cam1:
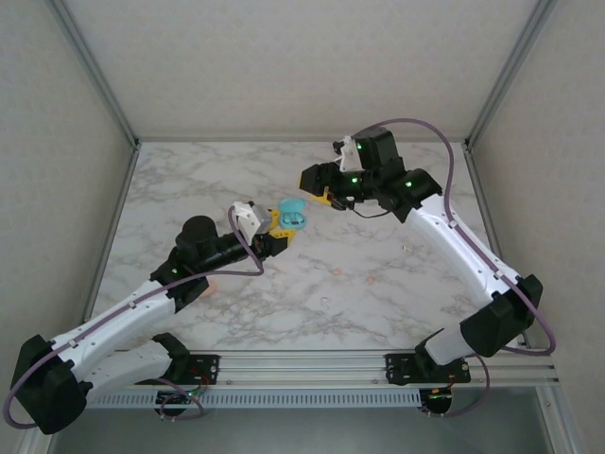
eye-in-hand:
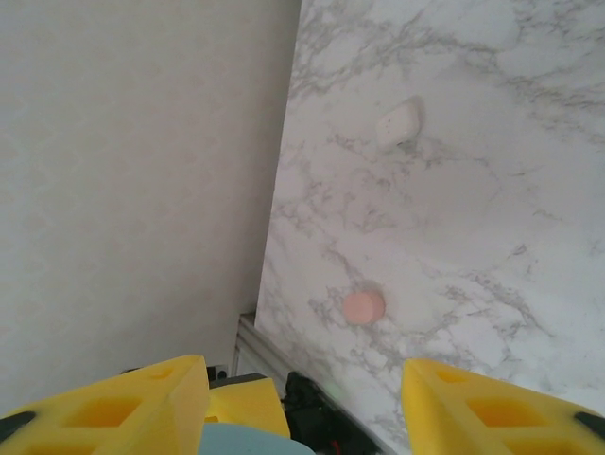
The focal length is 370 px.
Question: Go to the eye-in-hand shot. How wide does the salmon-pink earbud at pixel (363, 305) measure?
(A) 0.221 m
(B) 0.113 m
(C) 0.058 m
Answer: (C)

